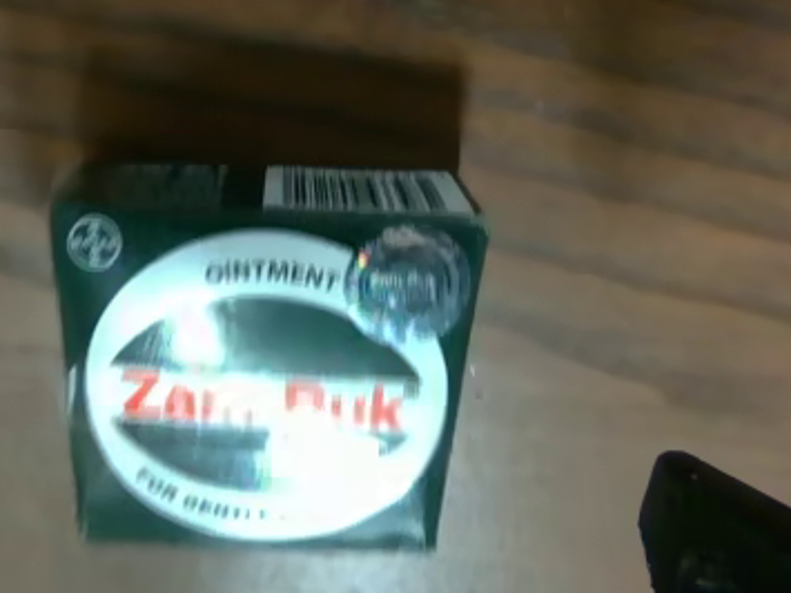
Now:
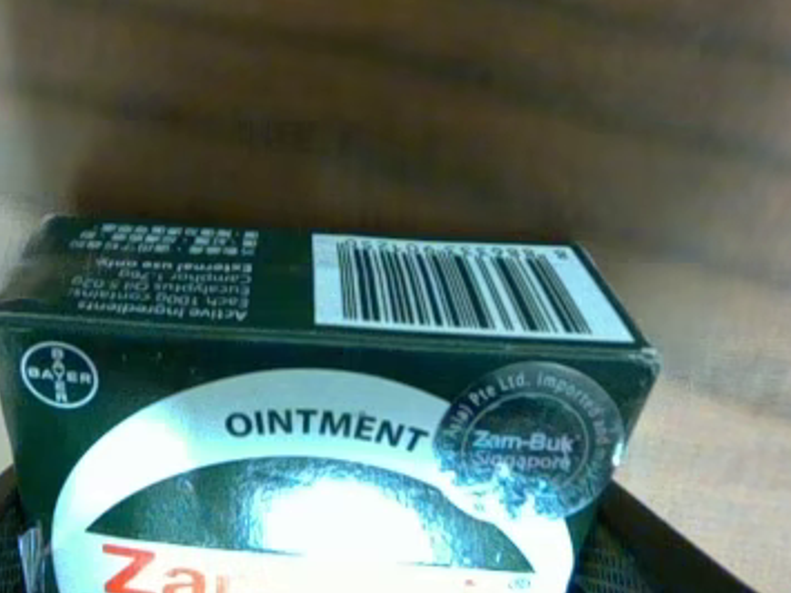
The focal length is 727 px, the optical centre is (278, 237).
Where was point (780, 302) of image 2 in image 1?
[617, 290]
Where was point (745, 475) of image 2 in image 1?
[612, 426]
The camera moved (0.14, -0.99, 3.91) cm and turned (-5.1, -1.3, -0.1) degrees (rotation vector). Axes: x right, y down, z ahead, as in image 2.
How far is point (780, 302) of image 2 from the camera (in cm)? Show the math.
Same point in image 1: (617, 290)
Lens distortion: small
With the camera's turn undone = (617, 290) rotated by (5.1, 1.3, 0.1) degrees = (636, 226)
Disparity in x = 636 - 780 = -144 px
Pixels from centre = 636 - 278 = 358 px
Depth = (focal length * move right - pixels from centre * move ahead) / disparity = (727 * 0.14 - 358 * 3.91) / (-144) = (101.78 - 1399.78) / (-144) = -1298 / (-144) = 9.0 cm
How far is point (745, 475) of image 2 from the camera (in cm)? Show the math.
Same point in image 1: (612, 426)
Lens distortion: small
With the camera's turn undone = (612, 426) rotated by (5.1, 1.3, 0.1) degrees = (625, 361)
Disparity in x = 625 - 745 = -120 px
Pixels from centre = 625 - 278 = 347 px
Depth = (focal length * move right - pixels from centre * move ahead) / disparity = (727 * 0.14 - 347 * 3.91) / (-120) = (101.78 - 1356.77) / (-120) = -1254.99 / (-120) = 10.5 cm
